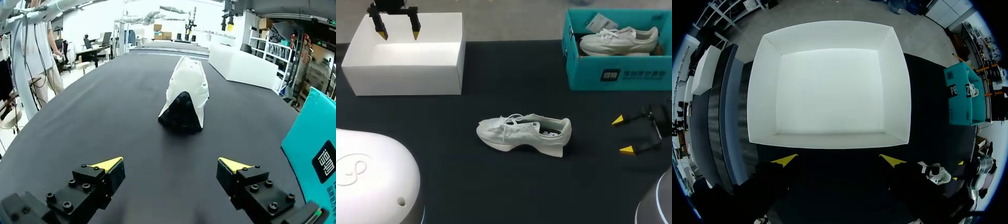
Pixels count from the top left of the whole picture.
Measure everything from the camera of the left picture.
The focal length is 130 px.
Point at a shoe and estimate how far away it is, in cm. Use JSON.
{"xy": [185, 94], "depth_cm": 21.0}
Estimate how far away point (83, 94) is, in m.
0.34
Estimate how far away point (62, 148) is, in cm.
17.3
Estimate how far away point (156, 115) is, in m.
0.28
